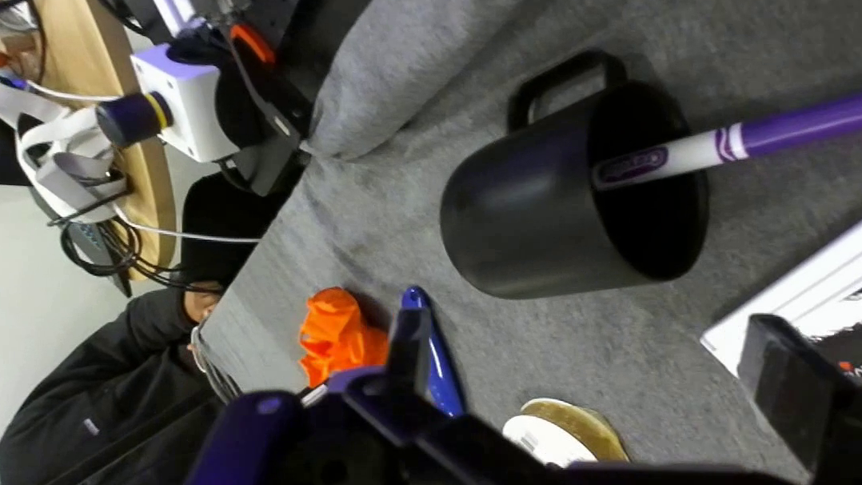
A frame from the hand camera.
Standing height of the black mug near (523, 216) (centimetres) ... 8
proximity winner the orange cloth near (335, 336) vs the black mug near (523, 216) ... black mug
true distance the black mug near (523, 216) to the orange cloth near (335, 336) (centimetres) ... 29
